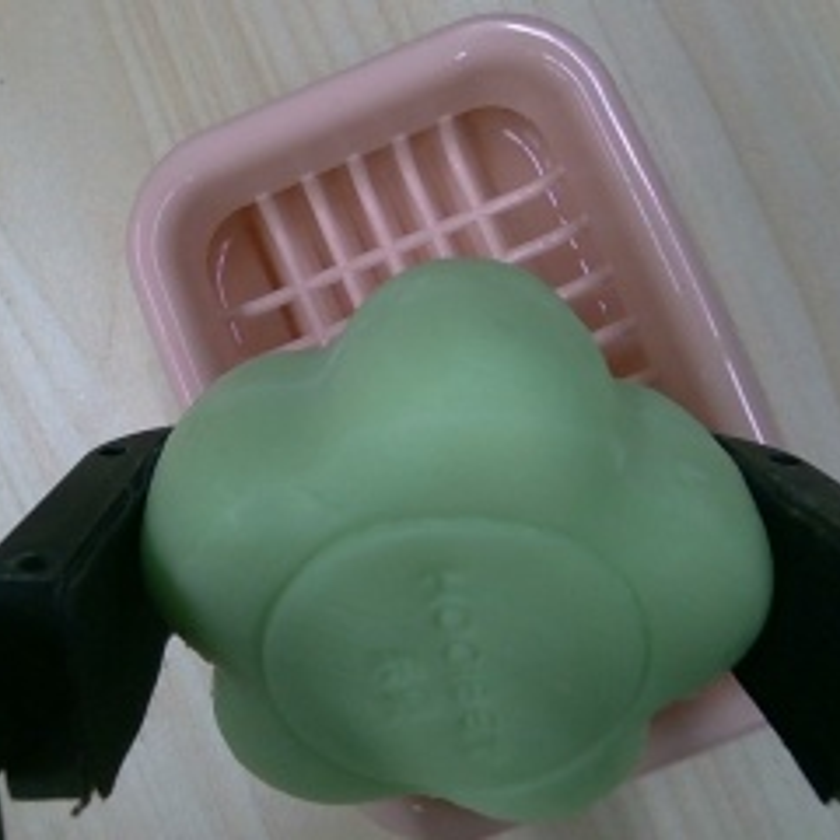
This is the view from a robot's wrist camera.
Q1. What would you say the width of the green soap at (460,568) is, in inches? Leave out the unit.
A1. 2.1

